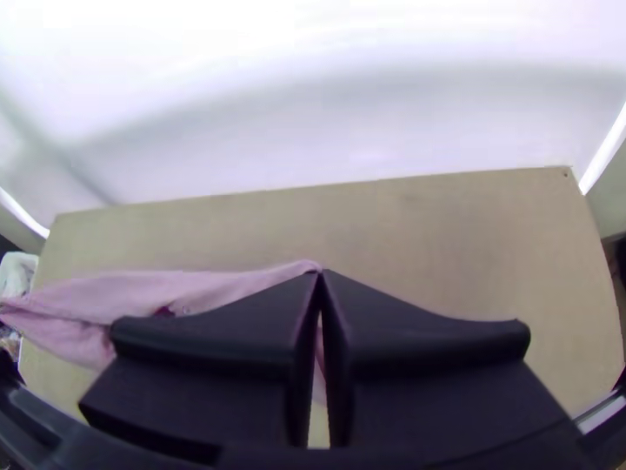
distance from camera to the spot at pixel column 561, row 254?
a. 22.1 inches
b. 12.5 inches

b

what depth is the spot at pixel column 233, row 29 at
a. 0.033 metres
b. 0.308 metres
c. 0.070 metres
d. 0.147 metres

b

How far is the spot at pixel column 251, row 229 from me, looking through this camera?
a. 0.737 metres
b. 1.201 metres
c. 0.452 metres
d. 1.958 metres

c

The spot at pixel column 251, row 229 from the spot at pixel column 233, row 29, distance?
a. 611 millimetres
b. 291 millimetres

b

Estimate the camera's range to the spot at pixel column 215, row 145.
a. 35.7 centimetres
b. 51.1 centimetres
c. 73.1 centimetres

b

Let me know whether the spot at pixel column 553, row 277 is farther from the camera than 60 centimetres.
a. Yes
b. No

b

